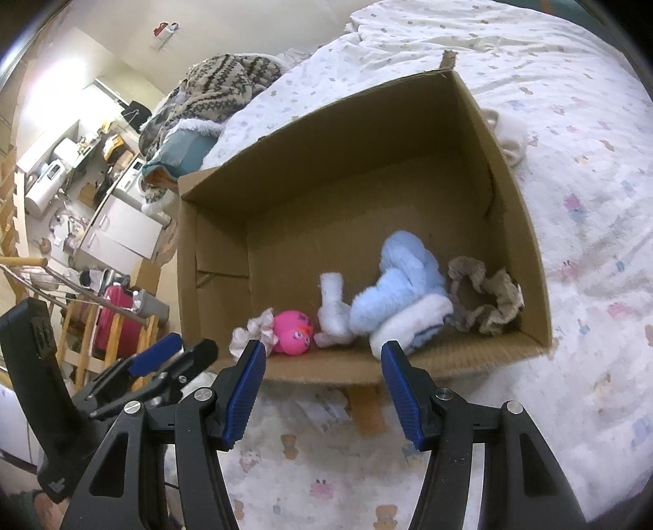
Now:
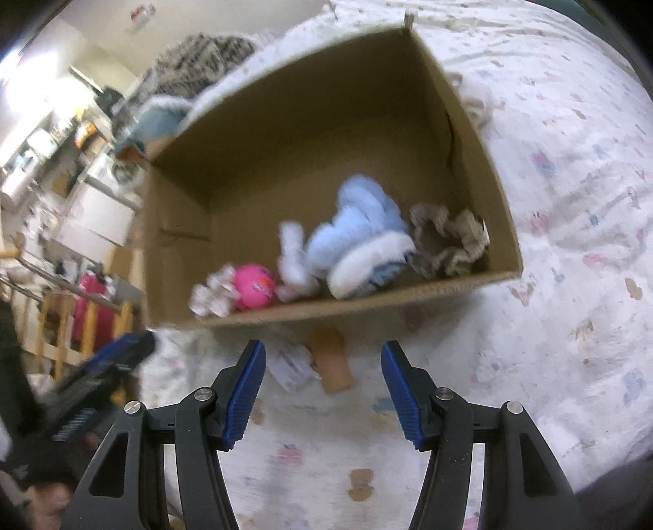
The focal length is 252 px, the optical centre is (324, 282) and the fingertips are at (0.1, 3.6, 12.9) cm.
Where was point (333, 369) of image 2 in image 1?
[367, 413]
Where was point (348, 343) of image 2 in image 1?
[382, 392]
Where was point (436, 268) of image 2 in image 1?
[471, 324]
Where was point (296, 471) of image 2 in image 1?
[325, 504]
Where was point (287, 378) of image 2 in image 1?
[323, 420]
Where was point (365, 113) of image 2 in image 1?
[404, 156]
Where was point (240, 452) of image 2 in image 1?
[271, 482]
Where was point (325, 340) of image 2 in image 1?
[361, 389]
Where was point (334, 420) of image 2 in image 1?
[365, 460]
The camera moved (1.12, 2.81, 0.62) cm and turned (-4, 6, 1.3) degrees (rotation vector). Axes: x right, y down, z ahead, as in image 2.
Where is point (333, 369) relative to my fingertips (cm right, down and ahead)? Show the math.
In image 1: (367, 413)
Lens distortion: too large to triangulate
Depth ≈ 18.1 cm
Right of the camera ≈ 0.7 cm
Down from the camera ≈ 6.5 cm
From the fingertips = (right, down, depth) - fingertips = (0.7, 6.5, 18.1) - (0.1, 3.6, 12.9) = (0.6, 2.9, 5.2) cm
Would the fingertips close on that exact spot? no
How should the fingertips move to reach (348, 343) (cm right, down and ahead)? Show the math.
In image 1: (382, 392)
Lens distortion: too large to triangulate
Depth ≈ 19.5 cm
Right of the camera = (x - centre x) × depth / focal length = (348 - 324) × 19.5 / 252 = 1.9 cm
Down from the camera = (y - centre y) × depth / focal length = (343 - 282) × 19.5 / 252 = 4.7 cm
From the fingertips = (right, down, depth) - fingertips = (1.9, 4.7, 19.5) - (0.1, 3.6, 12.9) = (1.8, 1.1, 6.6) cm
Would the fingertips close on that exact spot? no
